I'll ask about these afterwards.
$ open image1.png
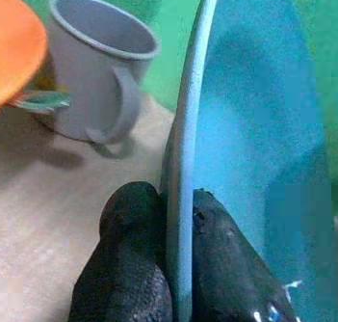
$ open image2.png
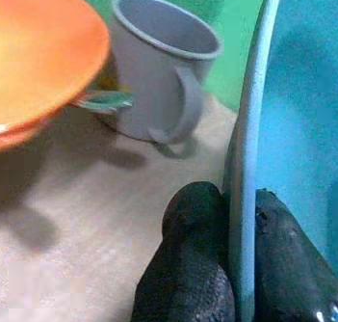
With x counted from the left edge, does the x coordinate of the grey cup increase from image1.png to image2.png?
yes
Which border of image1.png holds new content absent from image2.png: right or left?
right
